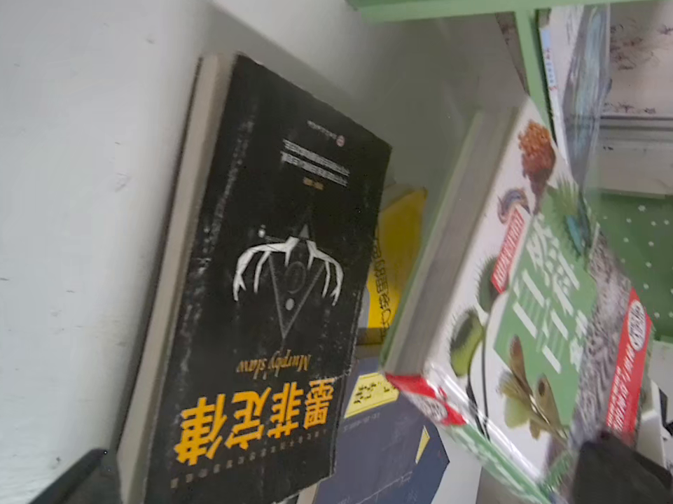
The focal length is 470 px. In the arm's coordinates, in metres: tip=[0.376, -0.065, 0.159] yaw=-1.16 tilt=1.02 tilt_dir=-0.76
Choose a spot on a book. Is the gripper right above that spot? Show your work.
Book: at (279, 183)
Where the gripper would land: (21, 312)
Error right in the picture ≈ 0.113 m
Error up in the picture ≈ 0.039 m
Picture right, in the arm's axes = (cos(yaw), sin(yaw)) = (cos(-1.16), sin(-1.16)) = (0.399, -0.917)
Picture up, in the arm's axes = (-sin(yaw), cos(yaw)) = (0.917, 0.399)
Move = error right * picture right + error up * picture up = 0.113 * (0.399, -0.917) + 0.039 * (0.917, 0.399) = (0.081, -0.088) m
Goal = tip + move = (0.376, -0.065) + (0.081, -0.088) = (0.457, -0.153) m
Distance to move = sqrt(0.081^2 + (-0.088)^2) = 0.120 m
Lined up (within 0.02 m)? 0.120 >= 0.02, so no
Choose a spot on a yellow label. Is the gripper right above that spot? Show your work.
Yellow label: at (372, 393)
Where the gripper would land: (21, 312)
Error right in the picture ≈ 0.218 m
Error up in the picture ≈ -0.122 m
Picture right, in the arm's axes = (cos(yaw), sin(yaw)) = (cos(-1.16), sin(-1.16)) = (0.399, -0.917)
Picture up, in the arm's axes = (-sin(yaw), cos(yaw)) = (0.917, 0.399)
Move = error right * picture right + error up * picture up = 0.218 * (0.399, -0.917) + (-0.122) * (0.917, 0.399) = (-0.025, -0.249) m
Goal = tip + move = (0.376, -0.065) + (-0.025, -0.249) = (0.351, -0.314) m
Distance to move = sqrt((-0.025)^2 + (-0.249)^2) = 0.250 m
Lined up (within 0.02 m)? 0.250 >= 0.02, so no
